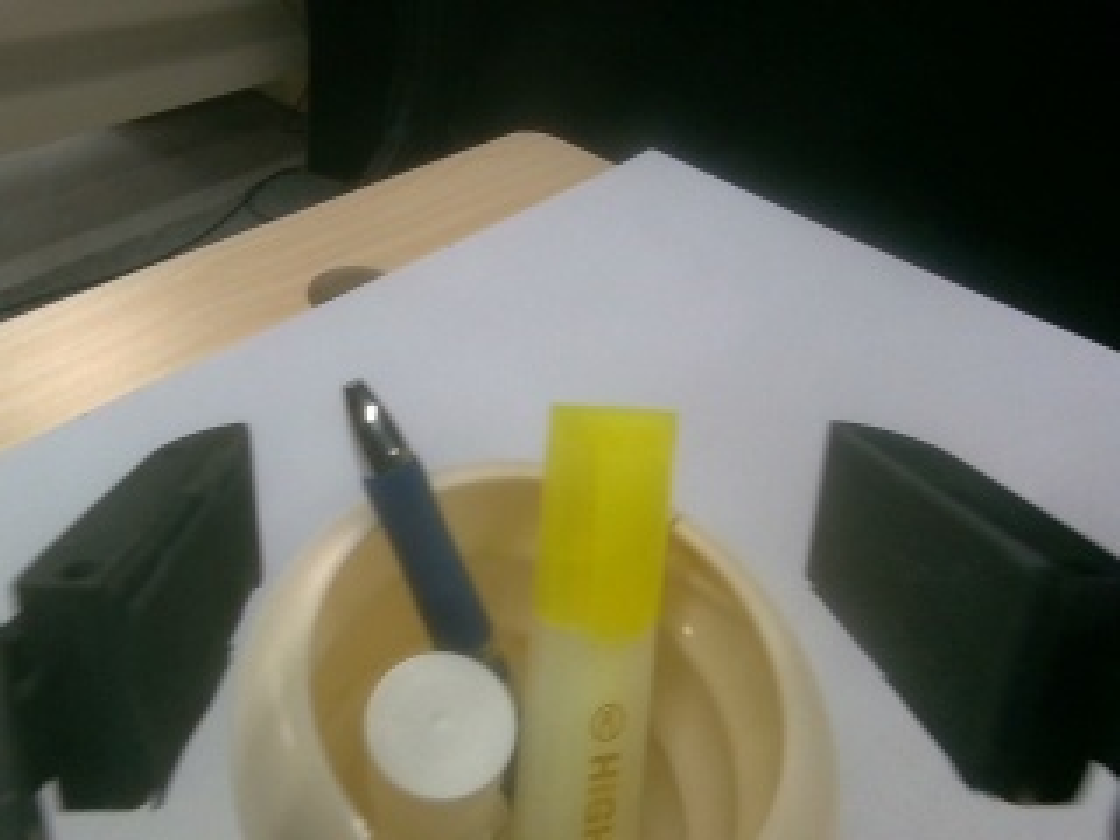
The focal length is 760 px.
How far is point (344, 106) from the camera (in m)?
1.490
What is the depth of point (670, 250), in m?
0.421
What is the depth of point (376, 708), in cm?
12.4
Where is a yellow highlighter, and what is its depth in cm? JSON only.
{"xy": [607, 463], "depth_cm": 13.0}
